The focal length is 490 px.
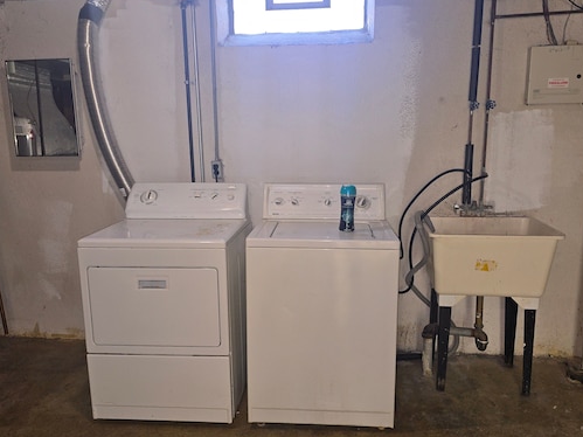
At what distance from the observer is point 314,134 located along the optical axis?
2631 mm

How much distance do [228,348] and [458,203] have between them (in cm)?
142

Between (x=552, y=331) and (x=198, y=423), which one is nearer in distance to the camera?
(x=198, y=423)

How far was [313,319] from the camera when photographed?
1.97 metres

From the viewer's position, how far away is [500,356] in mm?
2666

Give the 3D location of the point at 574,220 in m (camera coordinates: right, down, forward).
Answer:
(1.49, 0.01, 2.54)

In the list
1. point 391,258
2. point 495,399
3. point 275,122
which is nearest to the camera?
point 391,258

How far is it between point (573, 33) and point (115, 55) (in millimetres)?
2371

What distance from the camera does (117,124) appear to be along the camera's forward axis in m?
2.74

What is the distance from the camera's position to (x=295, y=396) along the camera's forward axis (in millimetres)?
2030

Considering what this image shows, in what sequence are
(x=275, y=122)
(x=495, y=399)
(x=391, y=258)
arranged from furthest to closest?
1. (x=275, y=122)
2. (x=495, y=399)
3. (x=391, y=258)

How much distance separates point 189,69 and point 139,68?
28 centimetres

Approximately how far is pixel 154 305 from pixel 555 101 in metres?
2.16

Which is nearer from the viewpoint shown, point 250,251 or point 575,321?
point 250,251

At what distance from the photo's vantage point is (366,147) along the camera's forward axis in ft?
8.52

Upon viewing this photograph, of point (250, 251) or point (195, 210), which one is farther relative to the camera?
point (195, 210)

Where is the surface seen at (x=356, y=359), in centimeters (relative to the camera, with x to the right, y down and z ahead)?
(27, 58, 198)

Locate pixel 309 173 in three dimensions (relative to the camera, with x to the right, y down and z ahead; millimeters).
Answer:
(96, -244, 2660)

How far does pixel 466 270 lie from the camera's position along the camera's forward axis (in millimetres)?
2092

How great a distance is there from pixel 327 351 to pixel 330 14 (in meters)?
1.84

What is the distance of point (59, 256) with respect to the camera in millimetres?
2923

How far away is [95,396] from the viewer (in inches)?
82.8

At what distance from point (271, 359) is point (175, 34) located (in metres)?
1.77
